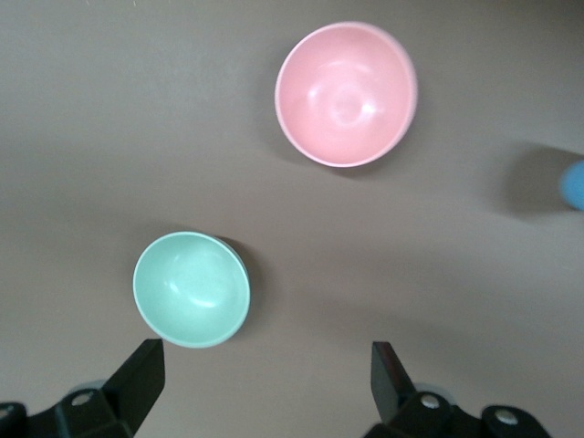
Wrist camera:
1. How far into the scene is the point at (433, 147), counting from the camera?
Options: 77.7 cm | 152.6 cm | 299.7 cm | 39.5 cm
39.5 cm
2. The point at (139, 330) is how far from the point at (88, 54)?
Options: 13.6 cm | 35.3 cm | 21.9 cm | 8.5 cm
35.3 cm
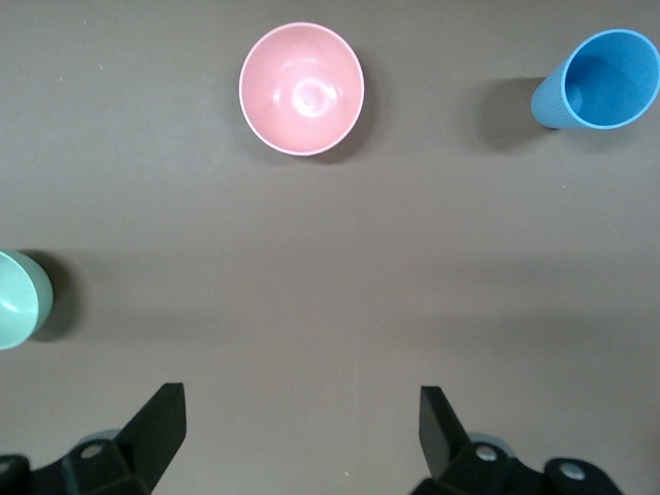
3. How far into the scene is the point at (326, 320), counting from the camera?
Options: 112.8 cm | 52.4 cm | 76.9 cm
52.4 cm
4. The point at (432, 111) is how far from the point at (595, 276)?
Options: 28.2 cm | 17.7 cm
28.2 cm
